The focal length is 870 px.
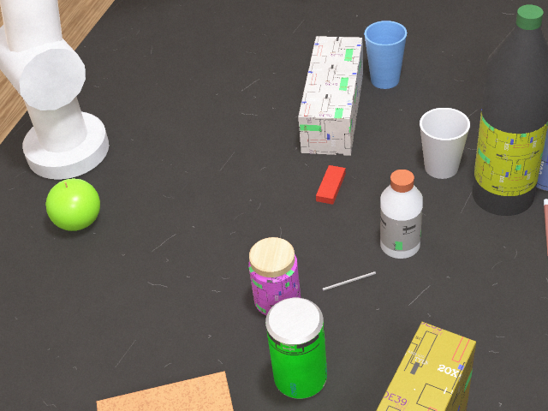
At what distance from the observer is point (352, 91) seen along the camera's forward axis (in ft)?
4.393

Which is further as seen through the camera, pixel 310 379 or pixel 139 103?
pixel 139 103

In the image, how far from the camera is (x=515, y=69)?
1.067 m

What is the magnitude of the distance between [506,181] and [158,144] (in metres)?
0.553

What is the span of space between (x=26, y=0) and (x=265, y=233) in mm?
458

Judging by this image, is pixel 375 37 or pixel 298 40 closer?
pixel 375 37

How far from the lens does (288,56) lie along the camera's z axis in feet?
5.053

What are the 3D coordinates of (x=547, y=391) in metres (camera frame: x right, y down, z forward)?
(0.326, 0.222, 1.036)

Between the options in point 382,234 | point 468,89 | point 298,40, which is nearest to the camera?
point 382,234

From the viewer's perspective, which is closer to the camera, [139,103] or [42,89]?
[42,89]

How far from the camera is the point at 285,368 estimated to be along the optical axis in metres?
1.011

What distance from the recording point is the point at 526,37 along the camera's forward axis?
1051 mm

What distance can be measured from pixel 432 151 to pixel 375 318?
0.903 ft

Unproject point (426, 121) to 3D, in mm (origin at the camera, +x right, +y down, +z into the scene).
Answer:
(224, -124, 1277)

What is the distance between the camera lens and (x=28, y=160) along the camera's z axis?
1365mm

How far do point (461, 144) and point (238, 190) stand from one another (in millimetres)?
336

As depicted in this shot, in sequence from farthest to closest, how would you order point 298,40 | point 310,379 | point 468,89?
point 298,40 > point 468,89 > point 310,379

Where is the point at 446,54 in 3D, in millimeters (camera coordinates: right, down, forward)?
(299, -262, 1507)

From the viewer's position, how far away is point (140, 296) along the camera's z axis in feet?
3.902

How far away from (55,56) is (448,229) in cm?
60.6

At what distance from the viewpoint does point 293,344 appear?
972mm

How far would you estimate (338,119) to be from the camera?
1300 millimetres

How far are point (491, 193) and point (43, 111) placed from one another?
66.6 centimetres
